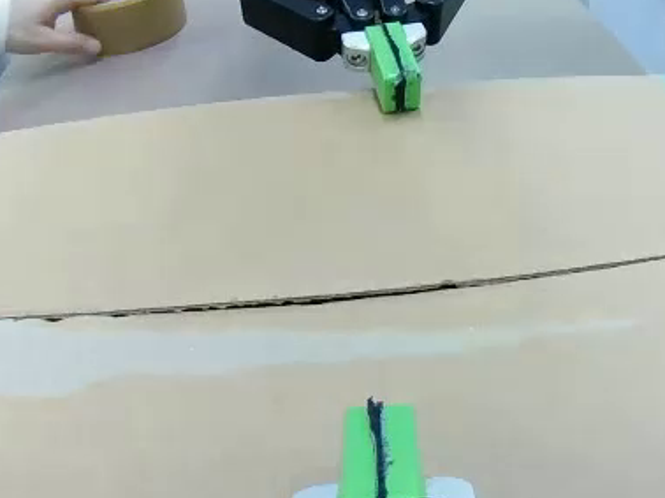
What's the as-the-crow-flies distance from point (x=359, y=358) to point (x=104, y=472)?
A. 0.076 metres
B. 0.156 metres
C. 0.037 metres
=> A
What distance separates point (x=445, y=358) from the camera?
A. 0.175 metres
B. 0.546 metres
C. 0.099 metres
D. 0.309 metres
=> A
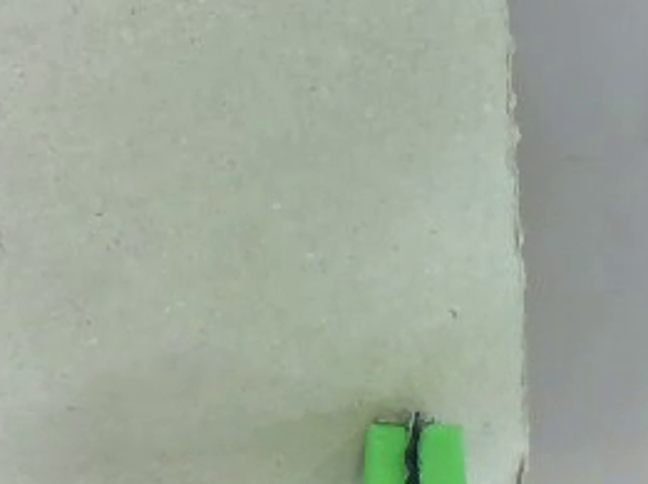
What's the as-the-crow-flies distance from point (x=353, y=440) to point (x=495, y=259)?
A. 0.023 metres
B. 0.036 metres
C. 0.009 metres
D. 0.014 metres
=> B
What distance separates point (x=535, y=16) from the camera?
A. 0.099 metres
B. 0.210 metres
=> B
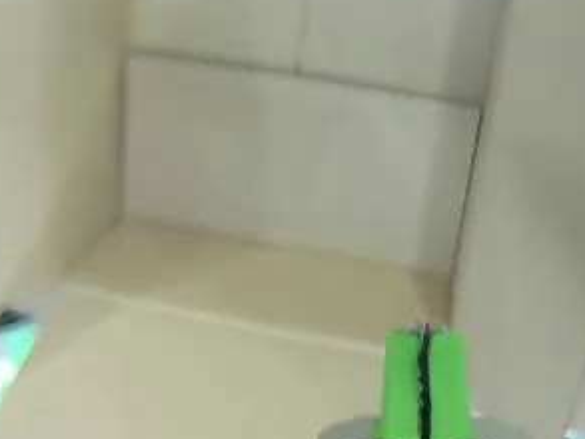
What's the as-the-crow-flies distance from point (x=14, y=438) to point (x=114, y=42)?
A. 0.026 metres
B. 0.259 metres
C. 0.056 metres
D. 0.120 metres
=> B
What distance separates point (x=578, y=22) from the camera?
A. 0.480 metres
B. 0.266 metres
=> B
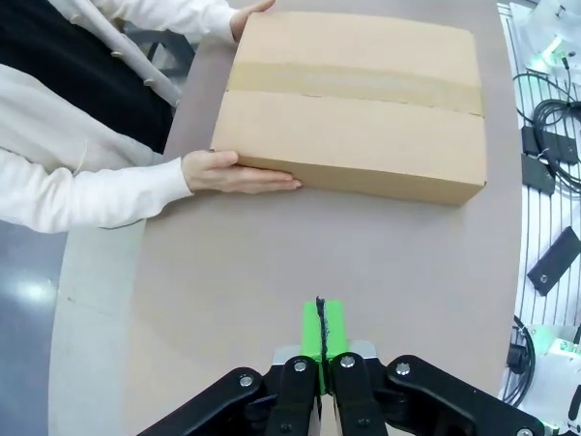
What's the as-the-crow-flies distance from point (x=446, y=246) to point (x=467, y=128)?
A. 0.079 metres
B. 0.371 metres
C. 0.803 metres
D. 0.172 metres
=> D
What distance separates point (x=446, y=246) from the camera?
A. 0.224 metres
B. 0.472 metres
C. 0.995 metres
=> B
